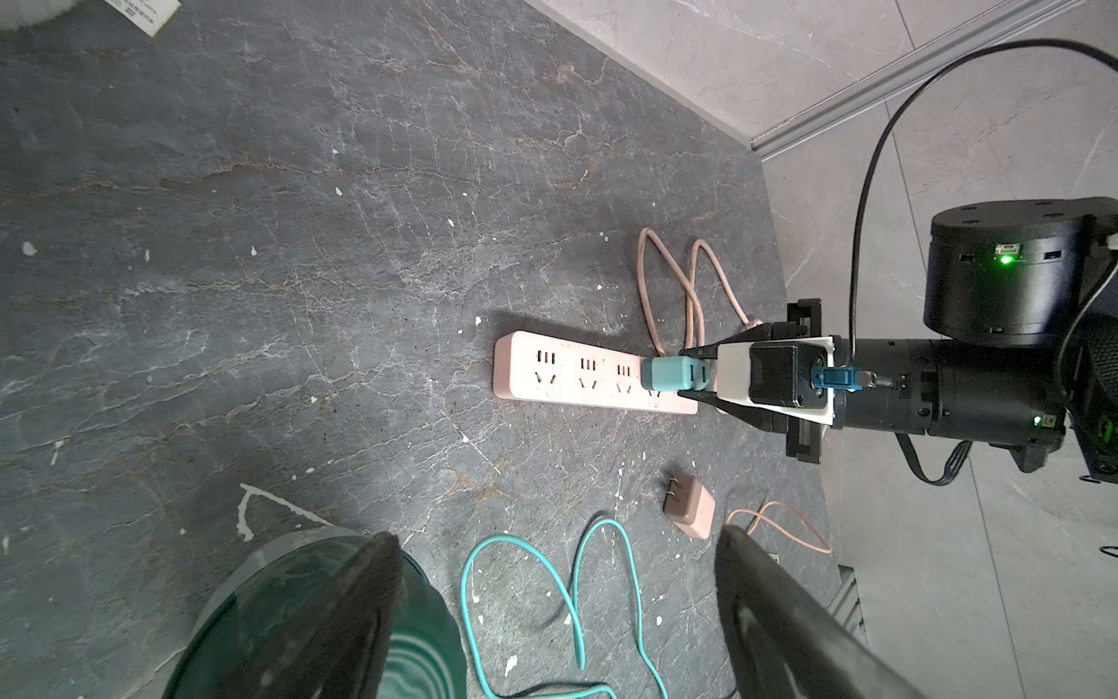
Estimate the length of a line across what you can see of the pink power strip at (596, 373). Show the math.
Physical span ≈ 4.4 cm
Edges: (593, 406), (599, 348)
Span in the image = sqrt((599 - 593)^2 + (406 - 348)^2) = 58 px
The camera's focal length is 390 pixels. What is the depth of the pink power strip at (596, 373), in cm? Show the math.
Depth = focal length * physical span / span in the image = 390 * 4.4 / 58 = 29.6 cm
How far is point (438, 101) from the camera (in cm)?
29.3
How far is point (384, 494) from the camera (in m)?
0.226
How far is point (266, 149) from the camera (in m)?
0.217
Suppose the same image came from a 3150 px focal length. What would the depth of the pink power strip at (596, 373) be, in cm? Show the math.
Depth = focal length * physical span / span in the image = 3150 * 4.4 / 58 = 239.0 cm
